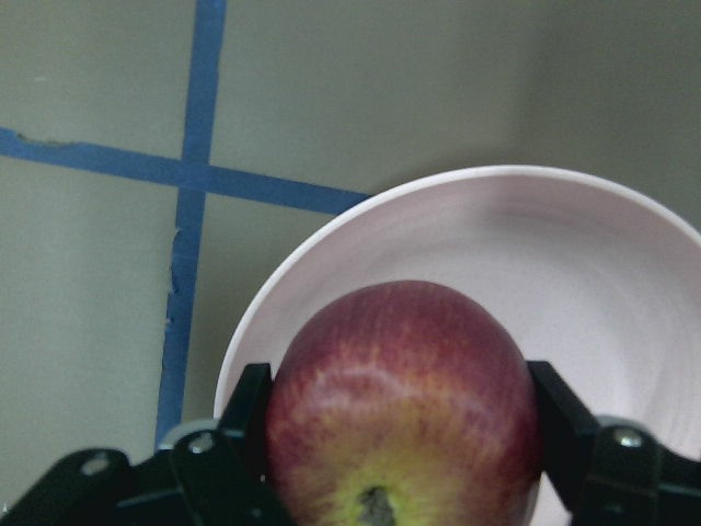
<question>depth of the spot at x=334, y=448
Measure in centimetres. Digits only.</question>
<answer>12.0</answer>
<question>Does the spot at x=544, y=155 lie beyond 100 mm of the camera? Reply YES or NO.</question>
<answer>YES</answer>
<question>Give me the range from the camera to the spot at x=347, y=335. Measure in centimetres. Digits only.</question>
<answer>13.5</answer>
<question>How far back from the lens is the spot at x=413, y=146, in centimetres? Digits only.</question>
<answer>18.1</answer>
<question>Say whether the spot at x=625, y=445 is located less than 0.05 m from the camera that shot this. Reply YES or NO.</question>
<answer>NO</answer>
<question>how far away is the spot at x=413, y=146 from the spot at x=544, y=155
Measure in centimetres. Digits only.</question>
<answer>4.7</answer>
